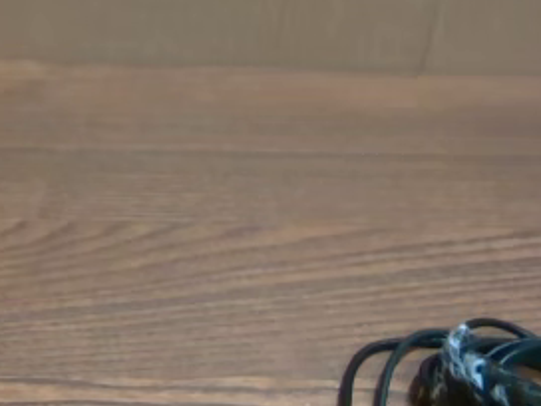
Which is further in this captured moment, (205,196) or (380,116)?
(380,116)

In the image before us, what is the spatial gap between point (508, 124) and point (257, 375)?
36.9 centimetres

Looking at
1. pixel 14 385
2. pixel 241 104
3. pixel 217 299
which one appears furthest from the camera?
pixel 241 104

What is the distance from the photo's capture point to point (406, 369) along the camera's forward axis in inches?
13.40

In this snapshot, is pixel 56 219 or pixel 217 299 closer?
pixel 217 299

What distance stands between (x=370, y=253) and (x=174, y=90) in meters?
0.24

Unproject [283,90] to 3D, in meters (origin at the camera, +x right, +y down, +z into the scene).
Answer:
(0.010, -0.101, 0.591)

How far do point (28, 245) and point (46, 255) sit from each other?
0.55 inches

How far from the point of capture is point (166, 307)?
1.130 feet

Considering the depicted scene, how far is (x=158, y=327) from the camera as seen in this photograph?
0.33m

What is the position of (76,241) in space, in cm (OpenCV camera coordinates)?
(-11.5, 2.4, 37.4)

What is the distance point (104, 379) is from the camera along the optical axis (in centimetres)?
29.8

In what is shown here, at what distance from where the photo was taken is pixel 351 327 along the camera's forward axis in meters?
0.36

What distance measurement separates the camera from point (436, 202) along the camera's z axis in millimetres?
471

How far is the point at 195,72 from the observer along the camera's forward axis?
0.60m

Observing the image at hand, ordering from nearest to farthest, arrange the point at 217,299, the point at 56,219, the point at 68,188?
the point at 217,299, the point at 56,219, the point at 68,188

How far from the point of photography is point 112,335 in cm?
32.2

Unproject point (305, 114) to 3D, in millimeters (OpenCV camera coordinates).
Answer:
(27, -74, 555)

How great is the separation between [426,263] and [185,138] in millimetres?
194

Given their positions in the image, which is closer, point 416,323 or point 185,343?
point 185,343

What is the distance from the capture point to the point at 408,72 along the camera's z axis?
658 millimetres

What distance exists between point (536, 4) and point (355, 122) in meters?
0.24

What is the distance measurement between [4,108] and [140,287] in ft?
0.77
